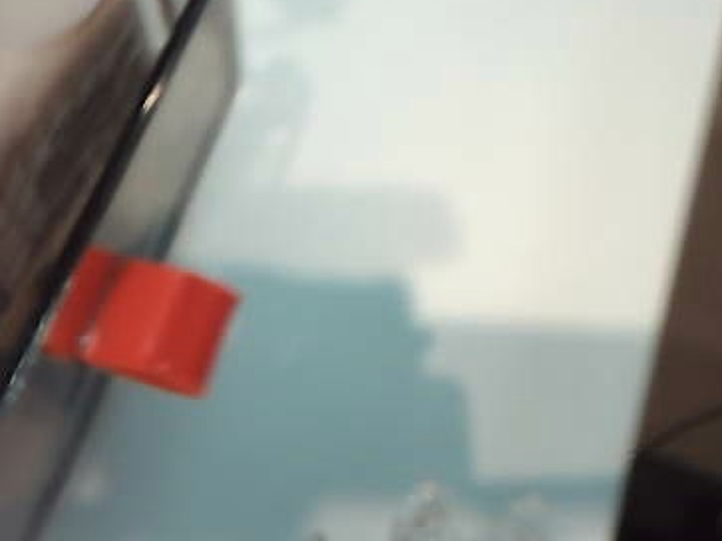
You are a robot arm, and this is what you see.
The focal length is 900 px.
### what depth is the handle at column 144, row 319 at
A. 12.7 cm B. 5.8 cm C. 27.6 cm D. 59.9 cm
A

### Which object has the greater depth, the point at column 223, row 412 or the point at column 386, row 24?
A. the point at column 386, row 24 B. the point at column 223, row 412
A

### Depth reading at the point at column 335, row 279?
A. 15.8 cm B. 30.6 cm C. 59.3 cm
B

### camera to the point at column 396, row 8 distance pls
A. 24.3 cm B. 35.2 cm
B

